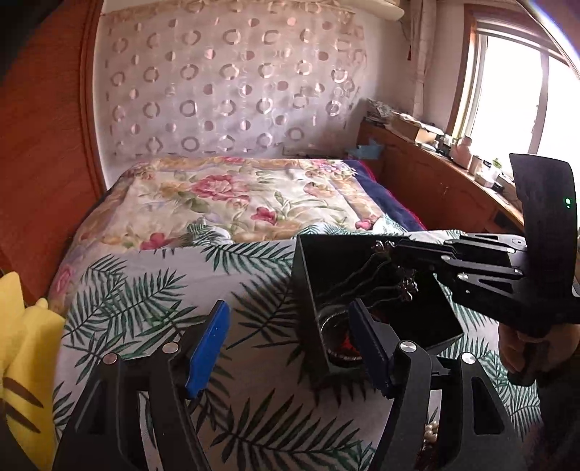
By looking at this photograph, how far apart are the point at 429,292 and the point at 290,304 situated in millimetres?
138

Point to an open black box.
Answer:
[308,261]

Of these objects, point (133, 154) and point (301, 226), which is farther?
point (133, 154)

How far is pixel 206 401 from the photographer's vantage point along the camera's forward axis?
5.19 inches

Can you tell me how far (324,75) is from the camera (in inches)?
58.50

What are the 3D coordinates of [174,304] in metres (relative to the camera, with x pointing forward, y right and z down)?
(0.193, -0.112, 0.056)

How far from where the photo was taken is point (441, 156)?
1261 millimetres

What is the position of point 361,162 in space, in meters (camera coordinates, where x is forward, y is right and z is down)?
(1.388, 0.491, -0.571)

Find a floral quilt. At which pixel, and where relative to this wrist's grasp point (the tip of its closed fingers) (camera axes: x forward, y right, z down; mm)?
(235,195), offset (764, -224, -247)

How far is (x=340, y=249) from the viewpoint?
0.214m

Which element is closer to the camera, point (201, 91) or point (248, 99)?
point (201, 91)

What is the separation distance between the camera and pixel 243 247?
26.4 cm

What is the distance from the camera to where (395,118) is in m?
1.483

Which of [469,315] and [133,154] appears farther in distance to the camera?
[133,154]

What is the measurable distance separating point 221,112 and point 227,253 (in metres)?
1.760

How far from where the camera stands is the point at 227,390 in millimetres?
142

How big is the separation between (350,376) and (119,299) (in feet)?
0.754

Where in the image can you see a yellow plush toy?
(21, 344)

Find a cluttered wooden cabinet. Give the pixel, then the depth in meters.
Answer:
[435,174], 1.226 meters

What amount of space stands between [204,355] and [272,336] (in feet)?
0.378

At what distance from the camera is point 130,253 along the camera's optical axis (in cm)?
23.1
